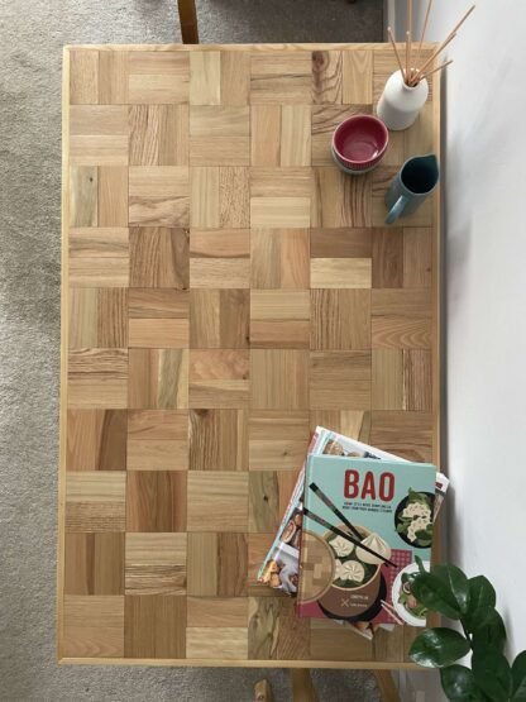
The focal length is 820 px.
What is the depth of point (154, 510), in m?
1.22
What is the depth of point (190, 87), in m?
1.22
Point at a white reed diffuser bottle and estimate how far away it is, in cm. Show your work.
Pixel: (401, 101)
Endpoints: (387, 128), (422, 79)
Span in pixels = sqrt((422 - 387)^2 + (128 - 79)^2) = 60 px
True span ≈ 8.7 cm
Distance = focal length * true span / span in pixels = 820 * 8.7 / 60 = 118.9 cm
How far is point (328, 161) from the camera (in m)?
1.22
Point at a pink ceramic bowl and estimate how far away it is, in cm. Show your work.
Pixel: (360, 142)
Endpoints: (338, 162), (382, 122)
Span in pixels = sqrt((382 - 338)^2 + (162 - 122)^2) = 59 px
True span ≈ 8.8 cm
Distance = focal length * true span / span in pixels = 820 * 8.8 / 59 = 122.3 cm
